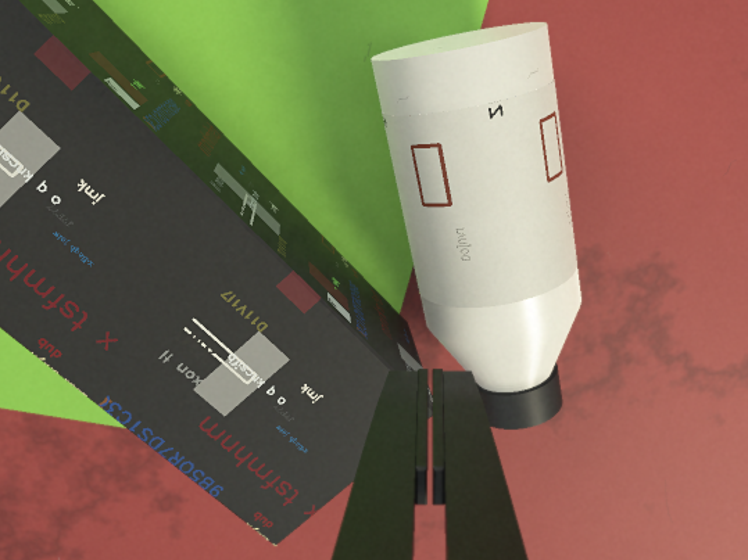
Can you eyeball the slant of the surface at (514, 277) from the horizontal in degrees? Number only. 1
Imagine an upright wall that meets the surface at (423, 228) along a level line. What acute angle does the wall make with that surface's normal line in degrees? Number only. 58
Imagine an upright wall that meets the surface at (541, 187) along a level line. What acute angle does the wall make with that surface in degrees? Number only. 59
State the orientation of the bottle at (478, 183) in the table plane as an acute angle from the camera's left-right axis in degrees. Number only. 78
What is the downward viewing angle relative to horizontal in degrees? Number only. 70
